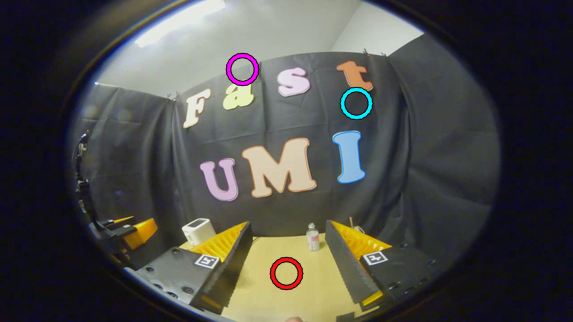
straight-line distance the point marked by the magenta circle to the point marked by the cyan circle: 78 centimetres.
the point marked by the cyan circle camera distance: 69 centimetres.
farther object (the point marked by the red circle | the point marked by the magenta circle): The point marked by the magenta circle.
